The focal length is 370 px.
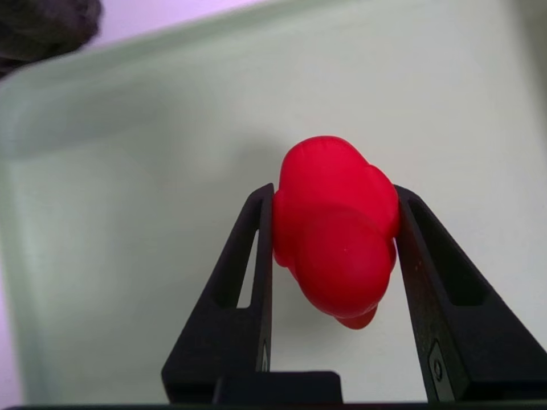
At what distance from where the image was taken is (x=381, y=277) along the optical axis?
0.345 ft

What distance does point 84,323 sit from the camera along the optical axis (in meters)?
0.190

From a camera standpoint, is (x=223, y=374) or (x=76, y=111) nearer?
(x=223, y=374)

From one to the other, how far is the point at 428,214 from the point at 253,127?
0.103 meters

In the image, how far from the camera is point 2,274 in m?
0.193

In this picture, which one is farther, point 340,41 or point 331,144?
point 340,41

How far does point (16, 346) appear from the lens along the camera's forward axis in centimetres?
18.5

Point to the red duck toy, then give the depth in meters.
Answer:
[334, 228], 0.107 meters

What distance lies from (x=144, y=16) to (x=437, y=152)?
0.171 m

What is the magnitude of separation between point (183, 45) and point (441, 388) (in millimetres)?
187

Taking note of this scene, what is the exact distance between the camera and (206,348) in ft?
0.266

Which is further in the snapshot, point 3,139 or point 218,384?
point 3,139

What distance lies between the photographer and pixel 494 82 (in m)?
0.174

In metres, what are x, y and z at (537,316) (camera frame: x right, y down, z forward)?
(0.123, 0.052, 0.161)

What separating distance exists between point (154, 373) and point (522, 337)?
16.4 centimetres

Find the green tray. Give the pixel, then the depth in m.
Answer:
[110,228], 0.193 m

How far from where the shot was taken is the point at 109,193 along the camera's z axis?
194 mm

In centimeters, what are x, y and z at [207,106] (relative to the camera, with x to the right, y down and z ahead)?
(-3.4, -5.1, 19.2)

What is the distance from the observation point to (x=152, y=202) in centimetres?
19.1
